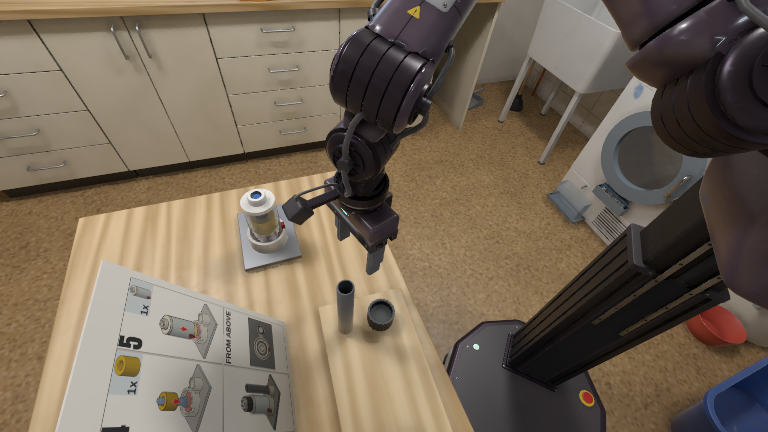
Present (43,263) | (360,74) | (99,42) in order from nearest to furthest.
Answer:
(360,74) → (99,42) → (43,263)

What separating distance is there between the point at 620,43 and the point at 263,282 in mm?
2001

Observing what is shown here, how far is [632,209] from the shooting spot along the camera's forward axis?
165.9 cm

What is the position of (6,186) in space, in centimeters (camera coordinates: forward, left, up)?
(158.9, 181.9, 14.2)

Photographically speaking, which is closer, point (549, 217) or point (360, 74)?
point (360, 74)

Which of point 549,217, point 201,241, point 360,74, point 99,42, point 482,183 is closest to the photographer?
point 360,74

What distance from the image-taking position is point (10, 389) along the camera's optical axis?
1171 mm

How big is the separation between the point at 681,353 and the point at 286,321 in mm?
1803

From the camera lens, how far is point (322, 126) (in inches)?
77.82

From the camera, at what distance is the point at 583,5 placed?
2056mm

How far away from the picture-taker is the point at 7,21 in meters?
1.176

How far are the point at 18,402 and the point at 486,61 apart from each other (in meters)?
3.308

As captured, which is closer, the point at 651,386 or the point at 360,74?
the point at 360,74

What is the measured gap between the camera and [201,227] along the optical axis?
702 mm

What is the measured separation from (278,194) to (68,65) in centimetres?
128.7

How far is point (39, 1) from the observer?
3.919ft

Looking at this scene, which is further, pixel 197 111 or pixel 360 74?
pixel 197 111

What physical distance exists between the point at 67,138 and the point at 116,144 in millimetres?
177

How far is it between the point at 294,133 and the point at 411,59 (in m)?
1.793

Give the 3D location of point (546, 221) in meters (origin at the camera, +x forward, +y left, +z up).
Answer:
(1.924, -0.948, -0.032)

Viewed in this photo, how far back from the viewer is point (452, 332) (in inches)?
56.99

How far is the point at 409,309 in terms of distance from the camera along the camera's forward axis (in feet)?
2.049

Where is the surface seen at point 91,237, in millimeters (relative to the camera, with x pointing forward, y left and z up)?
(663, 588, -43)
